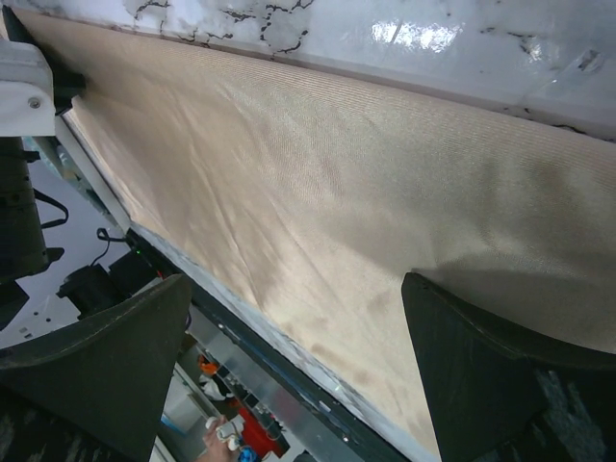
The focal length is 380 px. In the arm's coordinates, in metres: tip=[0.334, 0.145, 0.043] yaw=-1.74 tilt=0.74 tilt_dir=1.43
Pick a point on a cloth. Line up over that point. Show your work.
Cloth: pixel (311, 187)
Where the gripper would land: (346, 235)
Error right in the image ≈ -0.020 m
Error up in the image ≈ 0.016 m
Image right, in the arm's axes = (cos(yaw), sin(yaw)) = (cos(-1.74), sin(-1.74)) = (-0.168, -0.986)
Image up, in the arm's axes = (-sin(yaw), cos(yaw)) = (0.986, -0.168)
Move = error right × image right + error up × image up = -0.020 × (-0.168, -0.986) + 0.016 × (0.986, -0.168) = (0.019, 0.017) m
New position = tip + move = (0.334, 0.145) + (0.019, 0.017) = (0.353, 0.162) m
Length of the move = √(0.019² + 0.017²) = 0.025 m
Lined up already (within 0.02 m)? 0.025 ≥ 0.02, so no
